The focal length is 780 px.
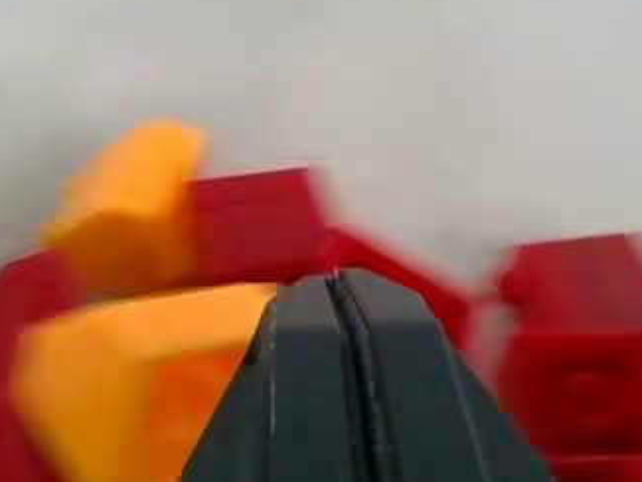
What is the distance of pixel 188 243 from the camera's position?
16.0 cm

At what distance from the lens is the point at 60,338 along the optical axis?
116 millimetres

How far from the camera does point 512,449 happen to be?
0.07 meters

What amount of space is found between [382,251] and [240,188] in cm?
3.4

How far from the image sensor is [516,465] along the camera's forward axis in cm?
6.4

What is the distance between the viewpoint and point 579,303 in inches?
6.49

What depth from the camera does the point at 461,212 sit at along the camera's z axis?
0.20 metres

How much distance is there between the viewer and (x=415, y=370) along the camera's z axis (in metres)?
0.07

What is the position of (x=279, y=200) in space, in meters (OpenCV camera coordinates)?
(-0.009, -0.009, 0.165)

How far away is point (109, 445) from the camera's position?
0.10 m

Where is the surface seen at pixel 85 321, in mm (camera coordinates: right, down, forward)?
(-35, 12, 115)

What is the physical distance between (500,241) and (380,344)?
0.13 metres

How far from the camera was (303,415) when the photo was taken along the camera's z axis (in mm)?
65

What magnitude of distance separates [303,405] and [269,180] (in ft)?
0.35

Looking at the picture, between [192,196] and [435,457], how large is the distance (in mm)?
111

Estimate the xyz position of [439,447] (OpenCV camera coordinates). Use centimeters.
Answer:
(1.0, 1.7, 6.3)
